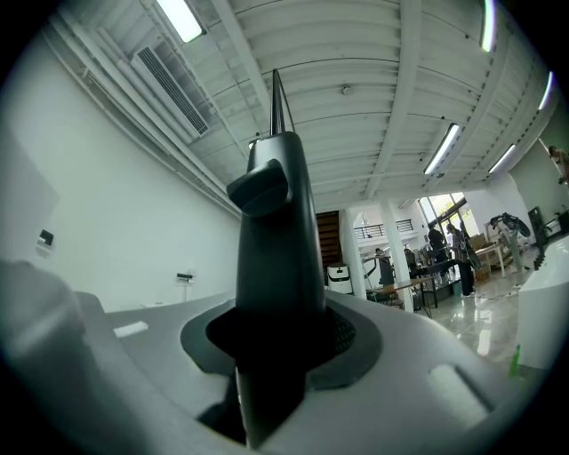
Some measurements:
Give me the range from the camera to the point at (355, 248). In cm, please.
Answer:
approximately 273.7 centimetres
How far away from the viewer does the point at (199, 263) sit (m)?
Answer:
approximately 1.875 metres
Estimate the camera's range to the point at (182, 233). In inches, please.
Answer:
approximately 66.1 inches
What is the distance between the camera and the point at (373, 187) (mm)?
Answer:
approximately 2448 millimetres
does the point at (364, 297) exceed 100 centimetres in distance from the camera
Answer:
yes
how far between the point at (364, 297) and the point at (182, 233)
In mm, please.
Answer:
approximately 3451 millimetres
